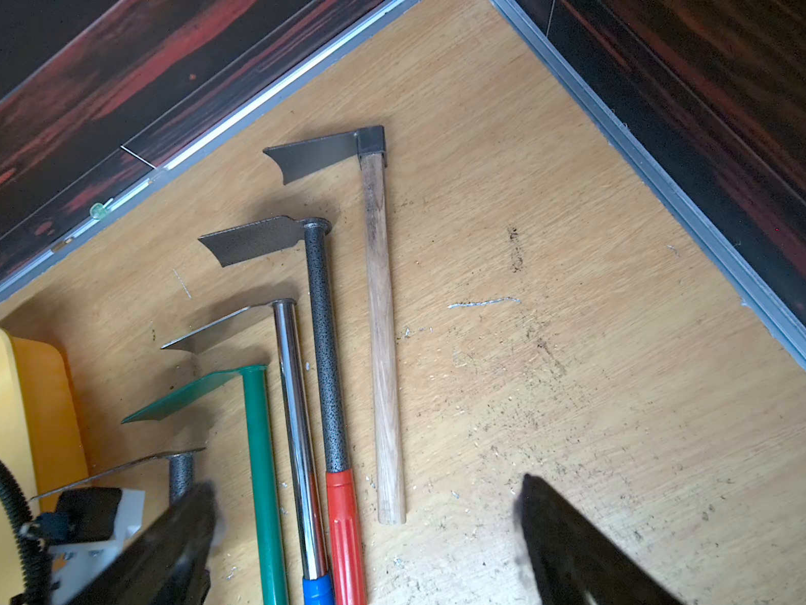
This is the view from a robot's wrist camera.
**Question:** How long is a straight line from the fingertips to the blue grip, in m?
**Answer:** 0.273 m.

